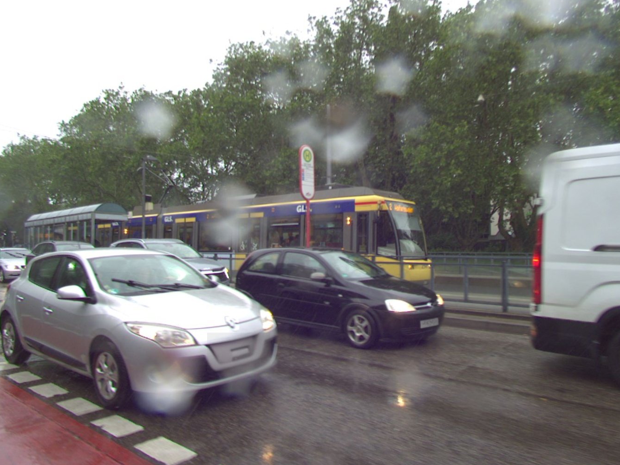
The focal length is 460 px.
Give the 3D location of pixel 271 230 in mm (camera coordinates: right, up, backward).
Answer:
(-1357, 64, -16492)

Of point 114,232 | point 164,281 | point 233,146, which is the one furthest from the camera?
point 233,146

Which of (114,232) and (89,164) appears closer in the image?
(114,232)

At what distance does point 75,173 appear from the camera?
54819 millimetres

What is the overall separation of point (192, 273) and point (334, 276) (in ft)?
10.0

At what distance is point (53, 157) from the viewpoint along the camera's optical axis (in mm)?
64117

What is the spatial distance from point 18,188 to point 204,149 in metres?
55.6

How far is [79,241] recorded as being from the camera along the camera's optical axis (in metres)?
20.3

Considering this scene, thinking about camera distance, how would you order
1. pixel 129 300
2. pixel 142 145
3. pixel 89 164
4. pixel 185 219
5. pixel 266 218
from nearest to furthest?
pixel 129 300 → pixel 266 218 → pixel 185 219 → pixel 142 145 → pixel 89 164

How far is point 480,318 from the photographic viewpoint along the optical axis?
8511mm

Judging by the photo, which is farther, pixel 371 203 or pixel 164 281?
pixel 371 203

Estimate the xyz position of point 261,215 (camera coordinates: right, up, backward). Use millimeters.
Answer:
(-1761, 602, -16910)

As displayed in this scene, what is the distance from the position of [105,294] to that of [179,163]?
1730 inches

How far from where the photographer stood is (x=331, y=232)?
14.8 metres

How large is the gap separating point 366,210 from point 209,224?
7.52 metres

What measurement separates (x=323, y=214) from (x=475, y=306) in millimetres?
7052

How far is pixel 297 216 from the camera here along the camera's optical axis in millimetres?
15680

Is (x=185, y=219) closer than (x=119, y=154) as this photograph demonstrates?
Yes

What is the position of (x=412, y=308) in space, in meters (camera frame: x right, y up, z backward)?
(1.44, -1.03, -6.53)

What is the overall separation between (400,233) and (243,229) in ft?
19.9

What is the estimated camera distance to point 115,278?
689cm

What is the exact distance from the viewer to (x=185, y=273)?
5765mm

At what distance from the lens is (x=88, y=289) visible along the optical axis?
5223mm
